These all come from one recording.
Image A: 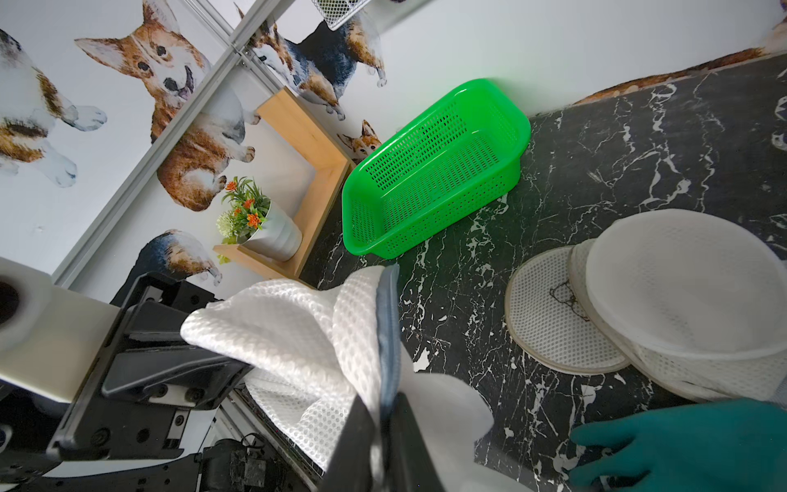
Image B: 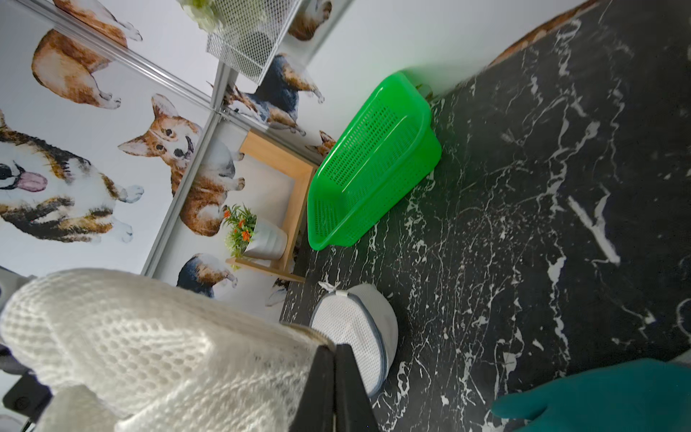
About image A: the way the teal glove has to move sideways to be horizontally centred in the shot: left.
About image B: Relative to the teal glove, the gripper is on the left.
